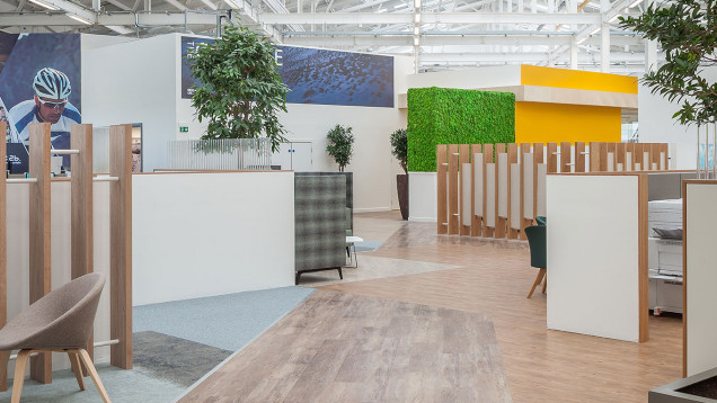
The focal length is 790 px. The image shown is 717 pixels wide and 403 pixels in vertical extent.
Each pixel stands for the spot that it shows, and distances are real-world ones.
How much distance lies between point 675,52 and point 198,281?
5.39 m

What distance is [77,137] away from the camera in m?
4.87

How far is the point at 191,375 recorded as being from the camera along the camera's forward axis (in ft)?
15.7

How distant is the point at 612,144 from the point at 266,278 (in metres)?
6.40

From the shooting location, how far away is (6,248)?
463 centimetres

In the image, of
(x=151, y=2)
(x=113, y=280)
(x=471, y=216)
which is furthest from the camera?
(x=151, y=2)

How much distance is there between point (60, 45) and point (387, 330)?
12.0 meters

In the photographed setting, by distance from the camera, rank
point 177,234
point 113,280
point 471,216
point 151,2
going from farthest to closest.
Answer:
point 151,2 > point 471,216 > point 177,234 > point 113,280

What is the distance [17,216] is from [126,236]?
0.63 metres

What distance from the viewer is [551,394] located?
13.7 ft

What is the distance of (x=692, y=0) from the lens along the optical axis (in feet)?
9.65

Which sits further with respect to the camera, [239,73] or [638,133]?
[638,133]

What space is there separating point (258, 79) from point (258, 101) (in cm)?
23

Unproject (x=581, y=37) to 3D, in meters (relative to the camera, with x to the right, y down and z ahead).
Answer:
(5.43, -4.00, 18.60)

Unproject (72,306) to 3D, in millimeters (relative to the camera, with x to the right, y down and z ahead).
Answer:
(-1467, 542, 4250)

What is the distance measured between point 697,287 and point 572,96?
48.3 ft

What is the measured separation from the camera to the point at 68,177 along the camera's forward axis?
5266 millimetres

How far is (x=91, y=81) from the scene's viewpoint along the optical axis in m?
15.7

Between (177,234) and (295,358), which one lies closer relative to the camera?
(295,358)

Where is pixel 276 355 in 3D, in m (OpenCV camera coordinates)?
(-0.52, 0.99, 5.20)

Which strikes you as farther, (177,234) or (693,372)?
(177,234)

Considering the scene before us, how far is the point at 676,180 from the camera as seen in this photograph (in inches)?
254

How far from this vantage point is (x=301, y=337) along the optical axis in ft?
18.7
